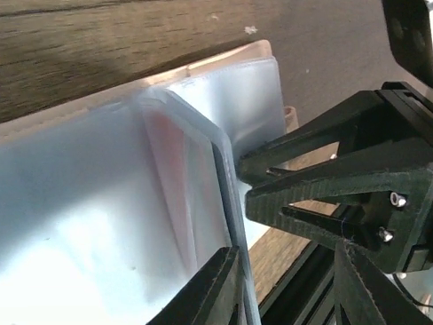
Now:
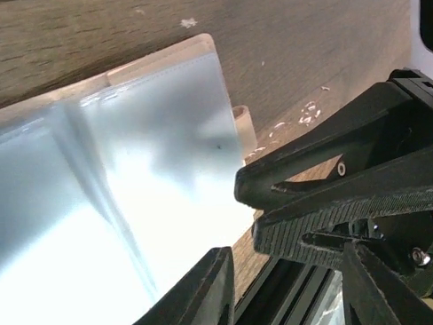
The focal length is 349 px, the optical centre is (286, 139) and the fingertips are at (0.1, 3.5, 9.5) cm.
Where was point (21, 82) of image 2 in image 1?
[127, 67]
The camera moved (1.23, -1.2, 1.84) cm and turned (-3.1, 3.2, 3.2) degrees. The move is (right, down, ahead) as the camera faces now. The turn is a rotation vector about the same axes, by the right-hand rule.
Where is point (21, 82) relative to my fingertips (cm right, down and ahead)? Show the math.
Match in image 1: (127, 67)
Lens distortion: small
With the camera's turn undone = (127, 67) rotated by (3.1, -3.2, -3.2) degrees = (96, 55)
Parallax in x = 96 - 21 = 75 px
Pixels from centre = 96 - 286 = -190 px
Depth = (focal length * move right - pixels from centre * move ahead) / parallax = (349 * 1.23 - (-190) * 1.84) / 75 = (429.27 - (-349.6)) / 75 = 778.87 / 75 = 10.4 cm
Right of the camera = (x - centre x) * depth / focal length = (21 - 286) * 10.4 / 349 = -7.9 cm
Down from the camera = (y - centre y) * depth / focal length = (82 - 139) * 10.4 / 349 = -1.7 cm
From the fingertips = (right, down, depth) - fingertips = (-7.9, -1.7, 10.4) - (0.1, 3.5, 9.5) = (-8.0, -5.2, 0.9) cm
Between the fingers? no
